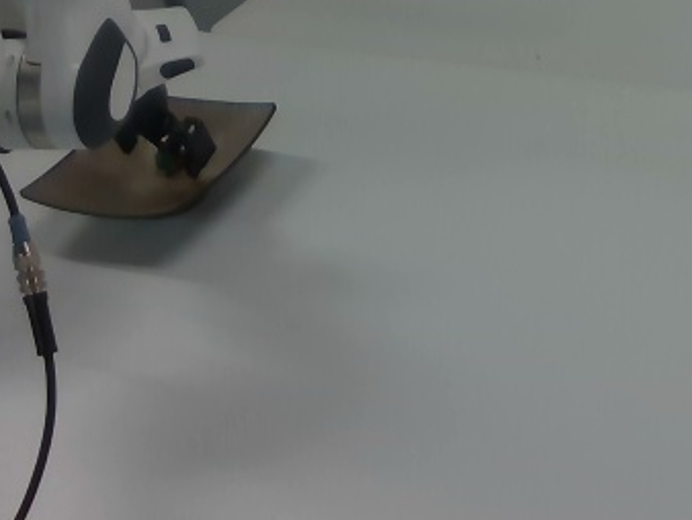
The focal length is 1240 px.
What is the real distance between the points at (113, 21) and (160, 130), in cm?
18.8
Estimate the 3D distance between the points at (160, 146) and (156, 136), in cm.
1.3
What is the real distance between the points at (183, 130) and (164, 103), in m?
0.032
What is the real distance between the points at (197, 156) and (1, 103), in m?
0.271
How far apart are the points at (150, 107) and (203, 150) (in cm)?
9.2
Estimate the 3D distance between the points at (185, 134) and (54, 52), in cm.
23.2
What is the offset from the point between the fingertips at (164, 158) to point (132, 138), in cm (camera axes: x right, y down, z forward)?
-3.5, -2.2, -0.1
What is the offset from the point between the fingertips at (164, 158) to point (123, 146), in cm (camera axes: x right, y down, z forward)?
-4.1, -1.3, -1.2
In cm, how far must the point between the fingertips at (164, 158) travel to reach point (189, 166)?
5.1
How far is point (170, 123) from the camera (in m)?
1.255
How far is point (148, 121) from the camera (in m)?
1.230
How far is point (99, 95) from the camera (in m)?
1.040
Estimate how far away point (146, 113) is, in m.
1.219
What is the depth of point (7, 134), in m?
1.040
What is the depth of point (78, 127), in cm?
103.6
